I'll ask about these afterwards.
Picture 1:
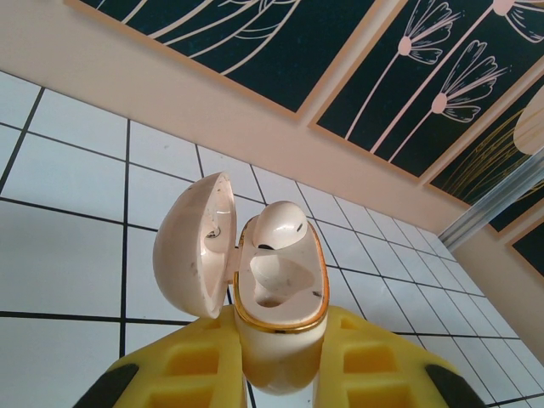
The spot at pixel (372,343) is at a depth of 70 millimeters.
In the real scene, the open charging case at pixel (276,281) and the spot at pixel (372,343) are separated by 26 millimeters, point to point.
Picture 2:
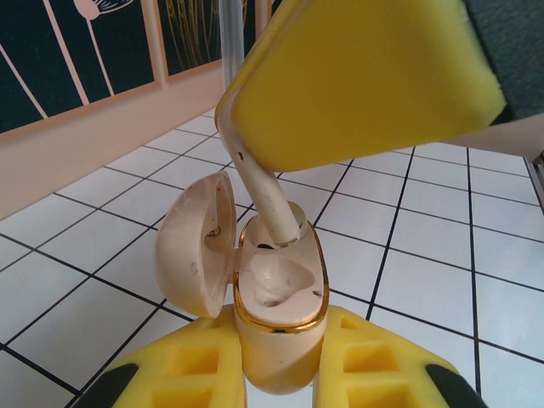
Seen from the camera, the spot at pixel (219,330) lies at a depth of 73 millimeters.
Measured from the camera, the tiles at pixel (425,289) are 373 millimeters away.
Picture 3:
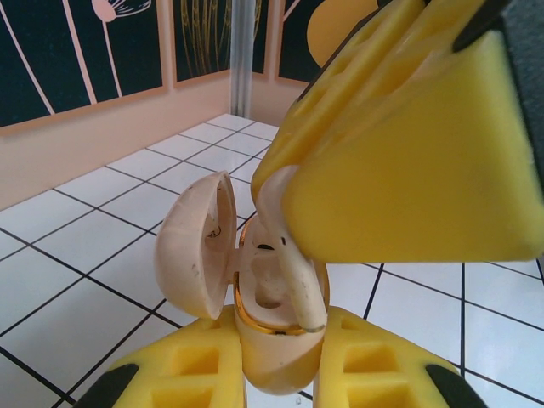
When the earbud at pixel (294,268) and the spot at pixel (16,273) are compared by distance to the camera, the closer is the earbud at pixel (294,268).
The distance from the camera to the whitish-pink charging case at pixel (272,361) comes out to 72 millimeters.
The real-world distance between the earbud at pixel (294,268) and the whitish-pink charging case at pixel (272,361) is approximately 23 millimeters.
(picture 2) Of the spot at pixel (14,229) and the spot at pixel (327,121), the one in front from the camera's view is the spot at pixel (327,121).
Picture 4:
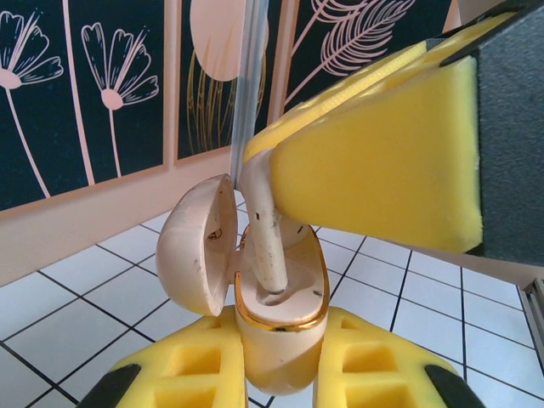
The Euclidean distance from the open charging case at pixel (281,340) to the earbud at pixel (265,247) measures 20 millimeters.
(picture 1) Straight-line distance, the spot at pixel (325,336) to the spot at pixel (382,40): 510 millimeters.
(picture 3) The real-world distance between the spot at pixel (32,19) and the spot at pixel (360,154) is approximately 551 millimeters.
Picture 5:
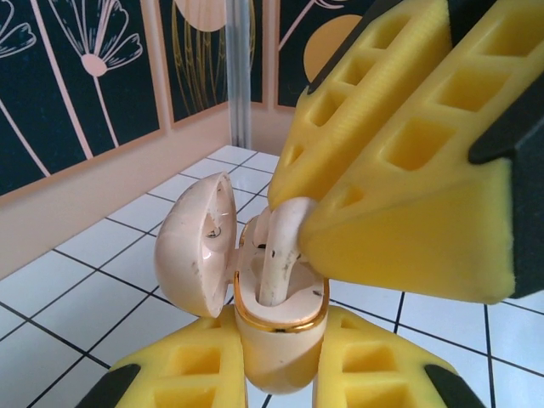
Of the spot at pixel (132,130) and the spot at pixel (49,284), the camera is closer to the spot at pixel (49,284).
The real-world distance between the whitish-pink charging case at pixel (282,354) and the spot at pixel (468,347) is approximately 405 millimeters.
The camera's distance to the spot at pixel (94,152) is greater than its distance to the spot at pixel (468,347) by 160 millimeters.
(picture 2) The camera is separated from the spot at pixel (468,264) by 405 millimeters.
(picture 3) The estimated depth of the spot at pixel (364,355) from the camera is 70 millimeters.
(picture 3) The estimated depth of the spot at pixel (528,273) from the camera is 457 millimeters.
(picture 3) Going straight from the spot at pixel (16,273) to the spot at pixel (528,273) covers 647 millimeters.
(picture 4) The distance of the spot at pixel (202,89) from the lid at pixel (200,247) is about 716 millimeters.
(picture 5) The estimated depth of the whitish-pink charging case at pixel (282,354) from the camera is 71 millimeters.
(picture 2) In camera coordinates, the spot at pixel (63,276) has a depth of 383 millimeters.
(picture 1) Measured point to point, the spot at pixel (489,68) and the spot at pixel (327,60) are 309 millimeters apart.
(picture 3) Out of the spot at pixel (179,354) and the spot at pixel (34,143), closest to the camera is the spot at pixel (179,354).
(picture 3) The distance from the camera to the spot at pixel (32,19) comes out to 432 millimeters.
